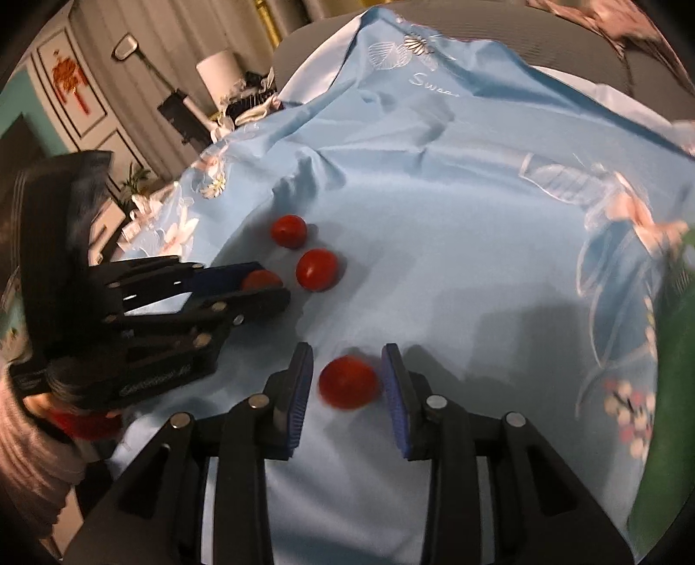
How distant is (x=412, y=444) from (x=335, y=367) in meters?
0.06

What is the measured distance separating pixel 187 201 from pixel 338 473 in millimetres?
356

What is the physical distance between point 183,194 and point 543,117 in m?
0.52

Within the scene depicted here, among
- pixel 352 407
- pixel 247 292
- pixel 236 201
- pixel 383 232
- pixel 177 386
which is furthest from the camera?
pixel 236 201

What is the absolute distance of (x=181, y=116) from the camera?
35.73 inches

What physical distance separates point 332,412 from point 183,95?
1448mm

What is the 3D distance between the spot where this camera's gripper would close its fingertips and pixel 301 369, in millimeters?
37

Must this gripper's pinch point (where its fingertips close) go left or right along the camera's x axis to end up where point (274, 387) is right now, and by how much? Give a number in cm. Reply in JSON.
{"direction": "left", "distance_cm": 2.7}

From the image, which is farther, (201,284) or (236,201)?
(236,201)

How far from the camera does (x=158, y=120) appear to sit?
4.187 ft

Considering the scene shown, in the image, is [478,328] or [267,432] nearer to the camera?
[267,432]

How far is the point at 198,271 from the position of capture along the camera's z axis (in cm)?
15.4

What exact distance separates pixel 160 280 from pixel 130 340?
6.9 centimetres

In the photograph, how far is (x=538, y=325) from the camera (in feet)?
0.40

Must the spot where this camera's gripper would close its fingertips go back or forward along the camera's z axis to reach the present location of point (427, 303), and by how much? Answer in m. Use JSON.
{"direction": "forward", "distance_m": 0.022}

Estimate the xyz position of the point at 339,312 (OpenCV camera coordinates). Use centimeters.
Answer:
(-0.6, 1.7, 16.5)

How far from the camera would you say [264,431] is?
68 mm

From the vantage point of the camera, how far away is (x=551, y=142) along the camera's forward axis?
201 millimetres

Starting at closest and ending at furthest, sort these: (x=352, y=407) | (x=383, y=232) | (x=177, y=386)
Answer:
(x=177, y=386)
(x=352, y=407)
(x=383, y=232)

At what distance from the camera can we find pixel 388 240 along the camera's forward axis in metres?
0.19

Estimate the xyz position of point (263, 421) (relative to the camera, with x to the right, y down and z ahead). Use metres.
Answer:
(-0.026, 0.042, 0.071)

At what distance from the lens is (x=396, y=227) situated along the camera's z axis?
0.19 metres

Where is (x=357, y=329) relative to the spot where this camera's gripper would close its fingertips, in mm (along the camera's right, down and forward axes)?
(4, -11, 26)

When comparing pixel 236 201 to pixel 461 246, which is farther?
pixel 236 201

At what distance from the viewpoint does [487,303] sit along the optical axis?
0.14 meters

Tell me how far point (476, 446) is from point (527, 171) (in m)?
0.19

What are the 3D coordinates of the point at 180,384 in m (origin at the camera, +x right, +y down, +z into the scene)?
(-0.070, 0.042, 0.090)
